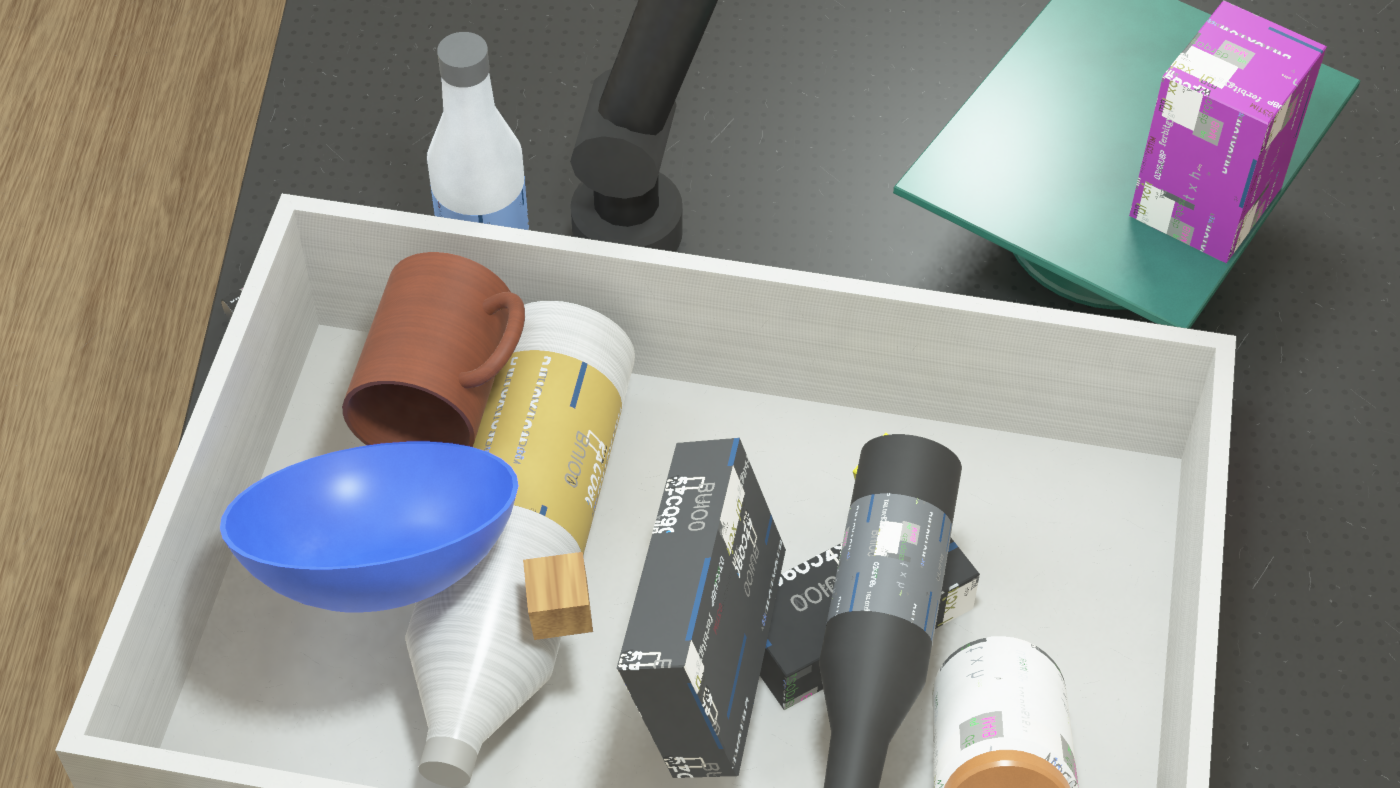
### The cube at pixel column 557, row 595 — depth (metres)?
1.23 m

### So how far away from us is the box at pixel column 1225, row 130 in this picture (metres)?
1.32 m

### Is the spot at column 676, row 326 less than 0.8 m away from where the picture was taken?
no

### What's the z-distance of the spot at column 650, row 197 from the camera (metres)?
1.49 m

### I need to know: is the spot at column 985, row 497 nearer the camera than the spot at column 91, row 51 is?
yes

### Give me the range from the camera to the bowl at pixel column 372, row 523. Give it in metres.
1.31 m

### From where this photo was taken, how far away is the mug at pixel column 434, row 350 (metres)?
1.31 m

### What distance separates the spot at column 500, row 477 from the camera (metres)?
1.28 m

